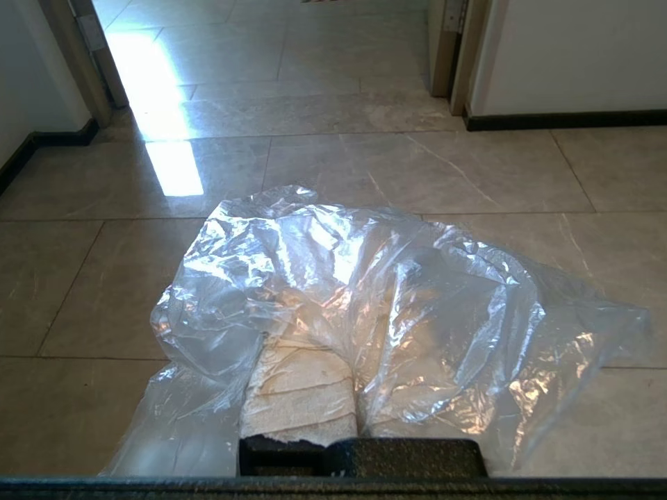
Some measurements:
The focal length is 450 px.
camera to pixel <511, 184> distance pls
120.1 cm.
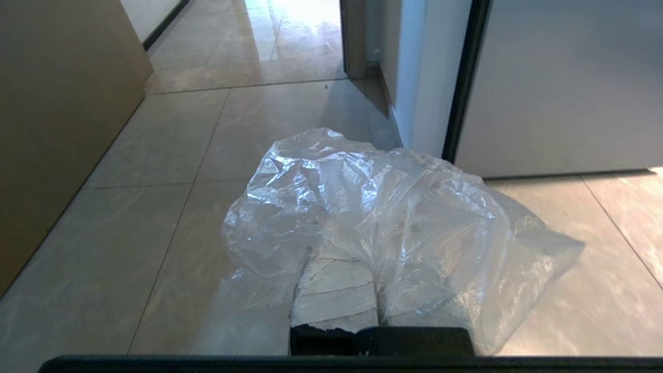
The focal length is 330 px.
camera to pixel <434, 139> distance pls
95.5 cm.
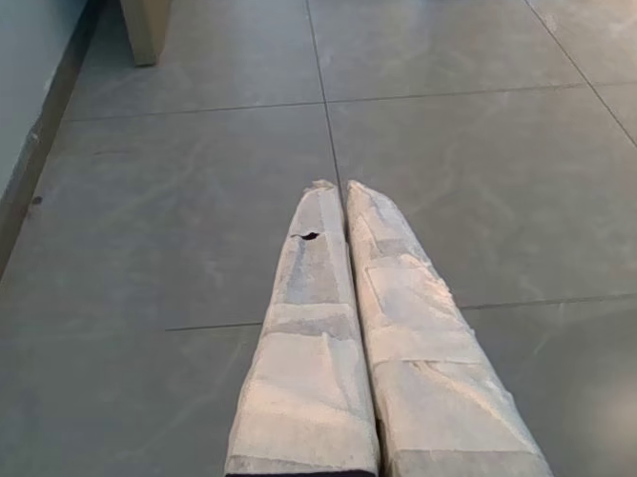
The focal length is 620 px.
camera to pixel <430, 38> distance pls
161.9 cm.
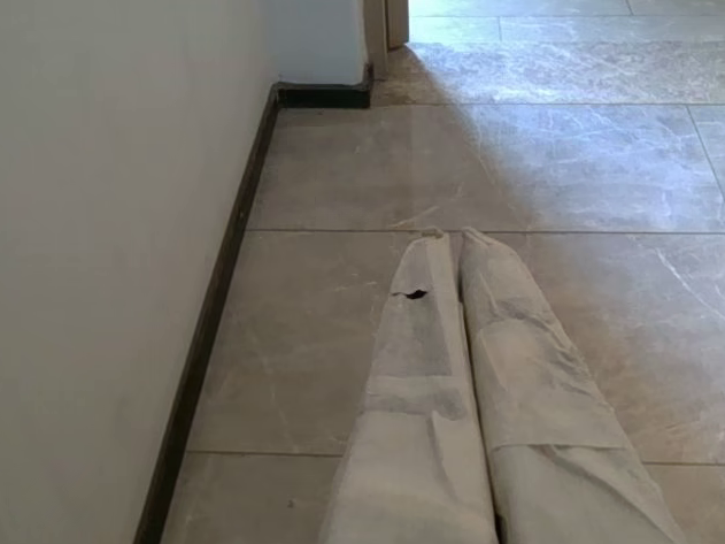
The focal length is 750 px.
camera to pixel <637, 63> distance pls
151.4 cm.
